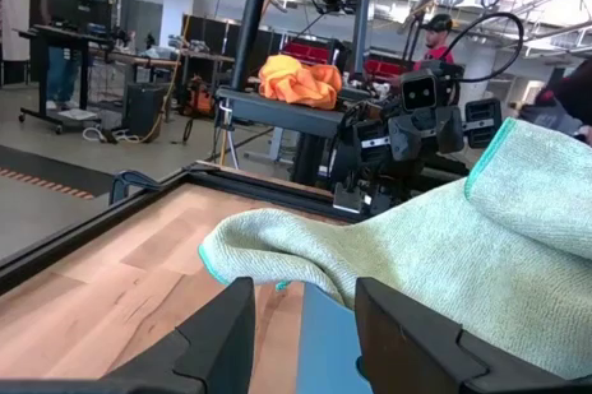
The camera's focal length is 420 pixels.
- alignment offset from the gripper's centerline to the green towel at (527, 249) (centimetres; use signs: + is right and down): (14.0, 4.1)
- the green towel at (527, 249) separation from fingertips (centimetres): 19.1
